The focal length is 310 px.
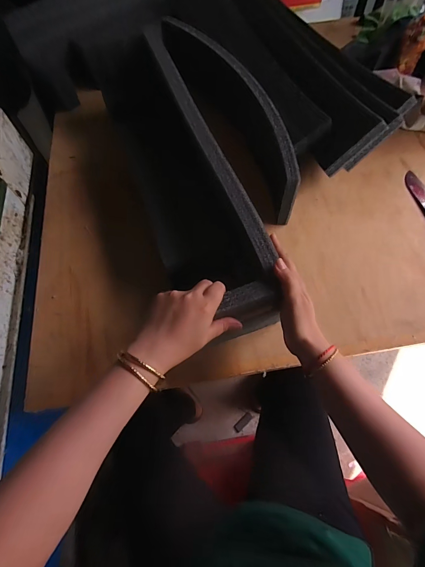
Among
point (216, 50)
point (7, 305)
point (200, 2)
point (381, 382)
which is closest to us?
point (7, 305)

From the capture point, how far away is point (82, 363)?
493 mm

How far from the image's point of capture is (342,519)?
1.724ft

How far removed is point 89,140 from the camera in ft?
2.347

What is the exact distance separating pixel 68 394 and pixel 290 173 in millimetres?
492

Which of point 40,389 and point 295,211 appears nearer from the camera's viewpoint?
point 40,389

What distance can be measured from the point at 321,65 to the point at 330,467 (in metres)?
0.795

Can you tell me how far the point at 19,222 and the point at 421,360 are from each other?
1461mm

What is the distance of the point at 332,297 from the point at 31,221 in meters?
0.642

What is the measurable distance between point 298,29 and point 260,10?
4.55 inches

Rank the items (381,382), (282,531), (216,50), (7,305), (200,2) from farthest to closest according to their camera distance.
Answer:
1. (381,382)
2. (200,2)
3. (216,50)
4. (7,305)
5. (282,531)

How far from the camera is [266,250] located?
15.67 inches

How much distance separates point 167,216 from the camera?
55.5 centimetres

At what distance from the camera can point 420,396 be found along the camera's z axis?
4.046 feet

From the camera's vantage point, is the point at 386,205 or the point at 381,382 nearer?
the point at 386,205

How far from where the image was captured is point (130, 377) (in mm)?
321

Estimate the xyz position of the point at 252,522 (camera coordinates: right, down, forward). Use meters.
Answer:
(0.062, 0.373, 0.480)

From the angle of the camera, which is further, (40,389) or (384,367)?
(384,367)

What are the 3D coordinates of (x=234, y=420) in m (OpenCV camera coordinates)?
(0.082, 0.505, 1.133)

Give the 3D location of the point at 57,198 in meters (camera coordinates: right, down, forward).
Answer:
(-0.328, -0.178, 0.650)

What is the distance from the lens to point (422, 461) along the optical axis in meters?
0.309

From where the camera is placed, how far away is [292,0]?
1110 mm

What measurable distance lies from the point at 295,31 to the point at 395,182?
1.358 ft
